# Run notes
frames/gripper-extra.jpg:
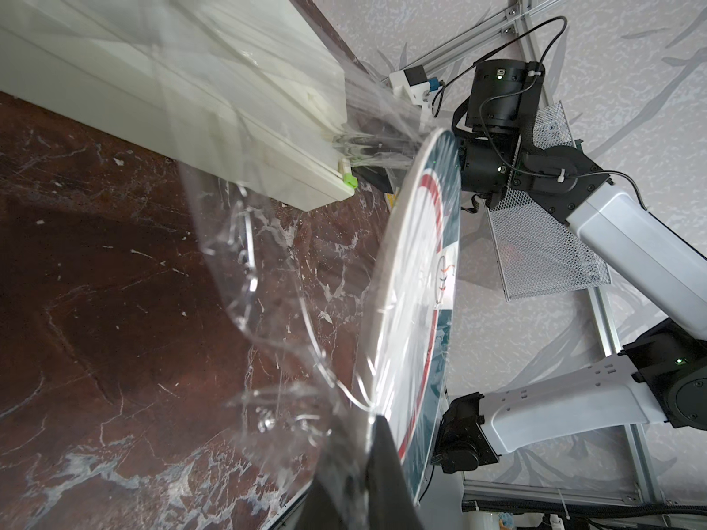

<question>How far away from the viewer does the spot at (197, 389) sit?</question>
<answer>236 millimetres</answer>
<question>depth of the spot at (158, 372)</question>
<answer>215 millimetres</answer>
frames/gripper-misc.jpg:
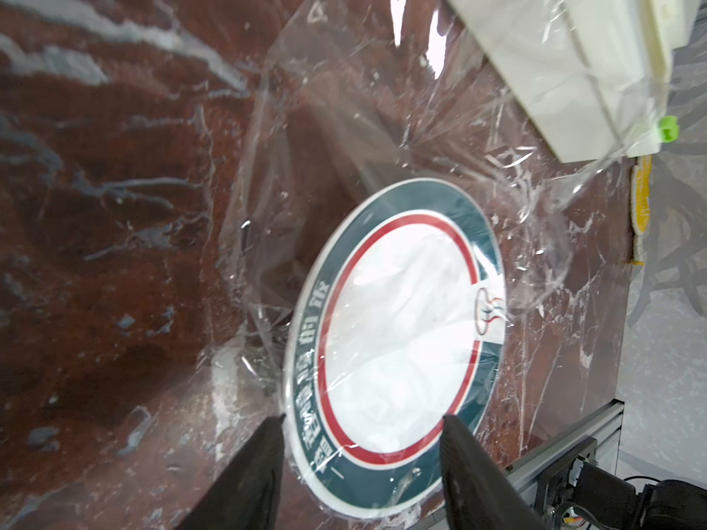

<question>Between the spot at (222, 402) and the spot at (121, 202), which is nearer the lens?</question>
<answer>the spot at (121, 202)</answer>
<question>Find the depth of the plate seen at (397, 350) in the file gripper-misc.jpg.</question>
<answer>176 millimetres</answer>
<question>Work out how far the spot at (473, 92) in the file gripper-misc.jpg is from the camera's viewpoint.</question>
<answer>212 millimetres</answer>
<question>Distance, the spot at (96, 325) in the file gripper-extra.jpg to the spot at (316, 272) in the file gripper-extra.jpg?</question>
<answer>240 millimetres</answer>
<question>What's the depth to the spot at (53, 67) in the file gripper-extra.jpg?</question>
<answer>168 millimetres</answer>
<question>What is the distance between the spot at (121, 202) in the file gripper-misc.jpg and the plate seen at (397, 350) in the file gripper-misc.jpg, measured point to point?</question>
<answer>145 millimetres</answer>
